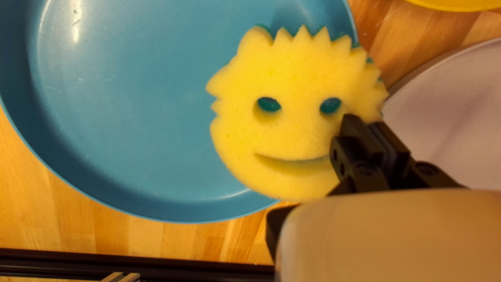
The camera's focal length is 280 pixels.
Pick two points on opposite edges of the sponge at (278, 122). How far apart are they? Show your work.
Real size ≈ 9.2 cm
Opposite edges: (240, 181), (334, 40)
Apparent size = √((334 - 240)² + (181 - 40)²) = 169 px
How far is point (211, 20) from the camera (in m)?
0.19
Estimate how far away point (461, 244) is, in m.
0.06
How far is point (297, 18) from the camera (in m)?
0.19
